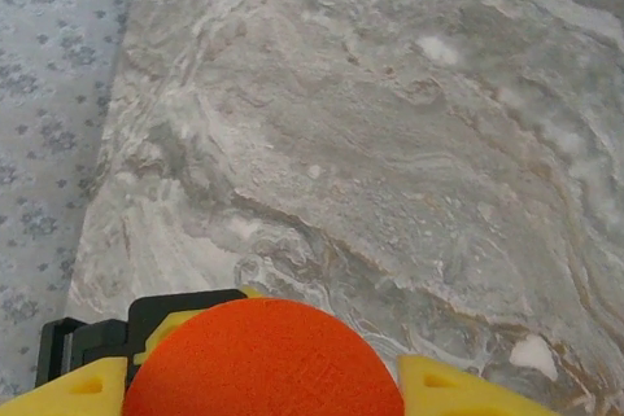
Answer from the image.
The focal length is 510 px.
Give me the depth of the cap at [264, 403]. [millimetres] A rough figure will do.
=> 81
